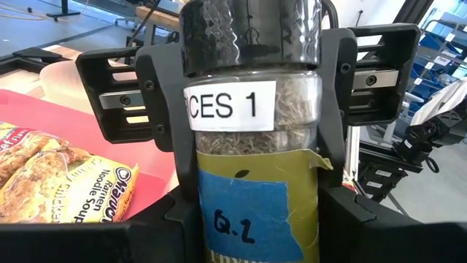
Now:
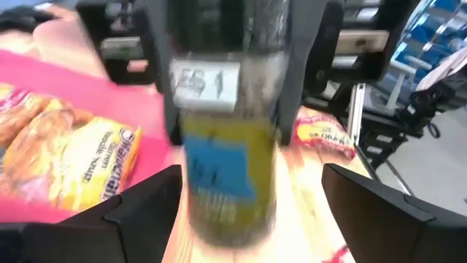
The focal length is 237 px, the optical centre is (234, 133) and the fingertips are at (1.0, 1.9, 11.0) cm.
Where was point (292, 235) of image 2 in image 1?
out of view
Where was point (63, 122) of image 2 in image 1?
[59, 162]
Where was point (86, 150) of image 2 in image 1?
[80, 192]
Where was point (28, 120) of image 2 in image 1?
[25, 160]
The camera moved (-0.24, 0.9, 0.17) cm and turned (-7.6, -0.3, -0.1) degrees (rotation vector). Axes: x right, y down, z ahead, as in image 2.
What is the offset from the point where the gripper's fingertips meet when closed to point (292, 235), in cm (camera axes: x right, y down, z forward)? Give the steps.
Same point in image 1: out of view, so can't triangulate
Depth by eye ≈ 29.2 cm
Right of the camera = (x - centre x) · depth / focal length = (292 - 234) · 29.2 / 237 = 7.1 cm
Down from the camera = (y - centre y) · depth / focal length = (235 - 133) · 29.2 / 237 = 12.6 cm
Offset = (right, down, depth) - fingertips = (7.1, 12.6, 29.2) - (1.0, 1.9, 11.0) = (6.1, 10.7, 18.2) cm
Between the fingers? no
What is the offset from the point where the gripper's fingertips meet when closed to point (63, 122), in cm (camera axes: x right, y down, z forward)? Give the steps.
Same point in image 1: (59, 162)
Lens distortion: small
Corrected for the turn = (59, 162) rotated by (7.6, 0.3, 0.1) degrees = (62, 130)
Shift in y = 130 - 122 = 8 px, too small to triangulate
Depth by eye ≈ 24.8 cm
Right of the camera ≈ -18.2 cm
Down from the camera ≈ -1.2 cm
Offset = (right, down, depth) - fingertips = (-18.2, -1.2, 24.8) - (1.0, 1.9, 11.0) = (-19.2, -3.1, 13.8) cm
Between the fingers? no
